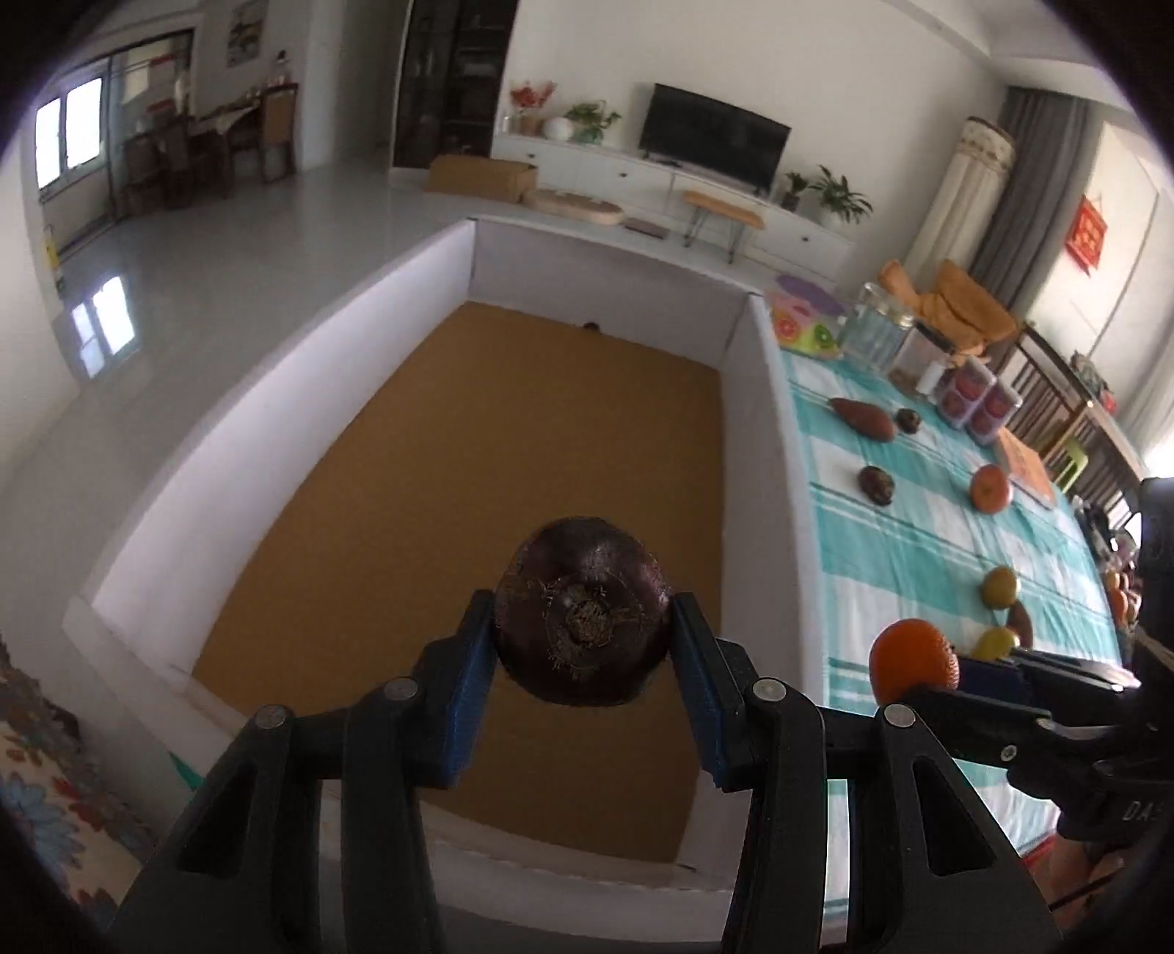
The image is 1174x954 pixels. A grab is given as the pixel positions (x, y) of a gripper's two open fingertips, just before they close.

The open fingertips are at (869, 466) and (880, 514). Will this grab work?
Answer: Yes

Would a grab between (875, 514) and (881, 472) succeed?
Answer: Yes

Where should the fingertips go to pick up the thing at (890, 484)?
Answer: [[844, 467], [900, 499]]

